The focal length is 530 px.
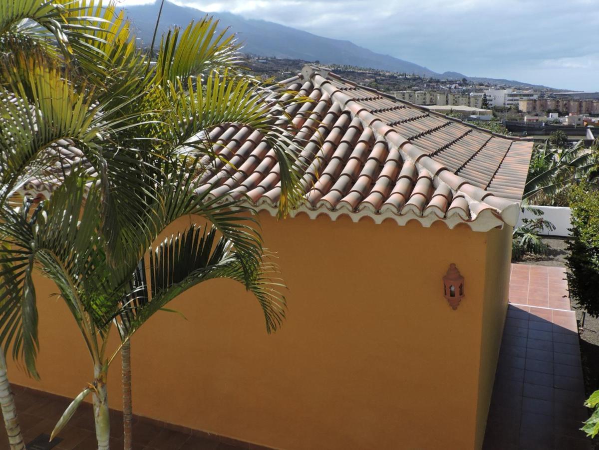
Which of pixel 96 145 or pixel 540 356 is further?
pixel 540 356

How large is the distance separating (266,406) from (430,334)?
2.65 meters

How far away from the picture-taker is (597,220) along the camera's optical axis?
9.52 meters

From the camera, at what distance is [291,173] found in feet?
15.6

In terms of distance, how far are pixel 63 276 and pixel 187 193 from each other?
3.97 feet

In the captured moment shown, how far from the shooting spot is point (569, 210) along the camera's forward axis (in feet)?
75.2

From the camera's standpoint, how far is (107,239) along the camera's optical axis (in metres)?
3.86

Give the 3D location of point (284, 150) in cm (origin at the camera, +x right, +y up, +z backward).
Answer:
(-13, 65, -464)

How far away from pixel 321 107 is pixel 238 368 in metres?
4.04

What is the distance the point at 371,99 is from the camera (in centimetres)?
997

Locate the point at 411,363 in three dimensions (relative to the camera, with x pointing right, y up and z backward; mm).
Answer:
(1397, -1729, -6582)

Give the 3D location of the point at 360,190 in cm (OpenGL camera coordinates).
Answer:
(67, 38, -578)

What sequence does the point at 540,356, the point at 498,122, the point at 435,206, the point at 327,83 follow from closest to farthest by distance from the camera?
the point at 435,206, the point at 327,83, the point at 540,356, the point at 498,122

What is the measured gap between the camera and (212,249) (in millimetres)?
7121

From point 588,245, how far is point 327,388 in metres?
5.94

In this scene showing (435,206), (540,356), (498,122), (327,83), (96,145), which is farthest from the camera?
(498,122)

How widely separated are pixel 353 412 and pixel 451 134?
5.58 meters

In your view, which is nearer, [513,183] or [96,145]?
[96,145]

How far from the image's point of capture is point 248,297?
7340mm

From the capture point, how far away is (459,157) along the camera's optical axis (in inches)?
313

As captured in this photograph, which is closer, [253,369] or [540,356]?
[253,369]

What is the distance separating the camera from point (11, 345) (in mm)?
8305

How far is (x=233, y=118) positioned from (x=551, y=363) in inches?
339
